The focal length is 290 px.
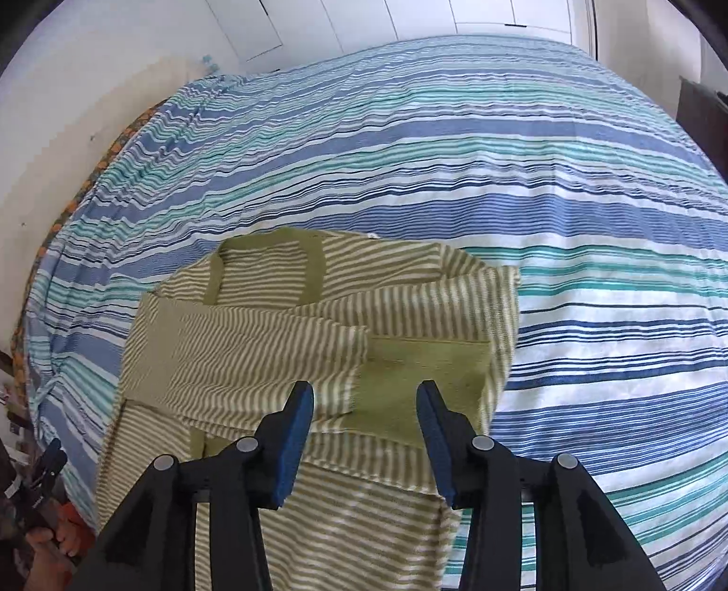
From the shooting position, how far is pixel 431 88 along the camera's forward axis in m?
0.449

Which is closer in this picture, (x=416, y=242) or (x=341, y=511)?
(x=341, y=511)

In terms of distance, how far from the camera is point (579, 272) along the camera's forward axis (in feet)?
0.589

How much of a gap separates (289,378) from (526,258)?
208mm

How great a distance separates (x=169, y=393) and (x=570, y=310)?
0.377m

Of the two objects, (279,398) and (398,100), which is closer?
(279,398)

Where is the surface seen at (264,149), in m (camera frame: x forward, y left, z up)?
(0.517, 0.200, 0.298)

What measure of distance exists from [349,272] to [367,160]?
18.1 centimetres

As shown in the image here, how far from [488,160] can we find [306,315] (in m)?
0.254

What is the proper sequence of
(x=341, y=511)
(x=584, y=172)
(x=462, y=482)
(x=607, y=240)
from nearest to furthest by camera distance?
(x=462, y=482), (x=341, y=511), (x=607, y=240), (x=584, y=172)

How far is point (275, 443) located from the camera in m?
0.080

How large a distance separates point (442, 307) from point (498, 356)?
5.4 centimetres

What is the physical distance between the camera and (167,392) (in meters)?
0.253

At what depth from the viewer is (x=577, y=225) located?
0.204m

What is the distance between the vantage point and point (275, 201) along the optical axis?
14.66 inches

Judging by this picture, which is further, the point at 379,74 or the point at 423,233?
the point at 379,74

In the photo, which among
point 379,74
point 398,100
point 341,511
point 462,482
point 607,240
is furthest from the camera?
point 379,74

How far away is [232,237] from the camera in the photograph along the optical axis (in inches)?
13.40

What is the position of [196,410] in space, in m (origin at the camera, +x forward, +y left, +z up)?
(0.227, 0.158, -0.106)

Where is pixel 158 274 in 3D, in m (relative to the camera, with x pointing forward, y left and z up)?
(0.393, 0.335, 0.040)

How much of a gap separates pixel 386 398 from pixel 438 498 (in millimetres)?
75

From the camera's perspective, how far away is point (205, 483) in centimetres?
6.2

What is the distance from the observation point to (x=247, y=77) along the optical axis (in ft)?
3.562
